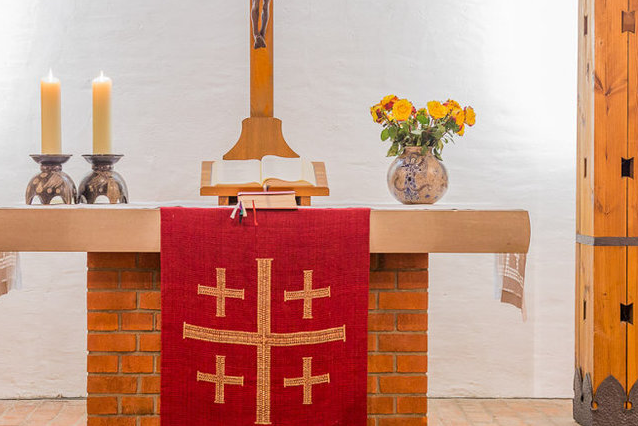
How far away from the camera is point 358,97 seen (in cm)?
533

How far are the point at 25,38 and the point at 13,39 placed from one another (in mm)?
61

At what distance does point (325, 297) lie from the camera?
11.8ft

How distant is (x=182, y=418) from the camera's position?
11.8 feet

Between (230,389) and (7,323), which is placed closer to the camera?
(230,389)

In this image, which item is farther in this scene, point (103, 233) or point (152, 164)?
point (152, 164)

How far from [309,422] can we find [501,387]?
2.03 meters

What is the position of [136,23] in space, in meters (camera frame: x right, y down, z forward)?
(-0.92, -0.95, 5.25)

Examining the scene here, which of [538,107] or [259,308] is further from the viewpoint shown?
[538,107]

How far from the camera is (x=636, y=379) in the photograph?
15.4 feet

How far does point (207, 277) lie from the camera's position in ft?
11.7

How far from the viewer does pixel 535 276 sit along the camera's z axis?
542 cm

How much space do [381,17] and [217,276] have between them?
2.24 meters

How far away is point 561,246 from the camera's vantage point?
17.7 ft

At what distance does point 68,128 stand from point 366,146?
1507 mm

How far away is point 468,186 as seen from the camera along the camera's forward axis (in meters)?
5.38

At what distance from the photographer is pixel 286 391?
359 centimetres

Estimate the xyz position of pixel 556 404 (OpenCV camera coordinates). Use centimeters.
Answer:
(117, 94, 529)

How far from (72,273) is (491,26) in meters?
2.46

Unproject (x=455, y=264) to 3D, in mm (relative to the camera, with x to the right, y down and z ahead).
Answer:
(687, 260, 5386)

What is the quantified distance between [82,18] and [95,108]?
4.72 feet
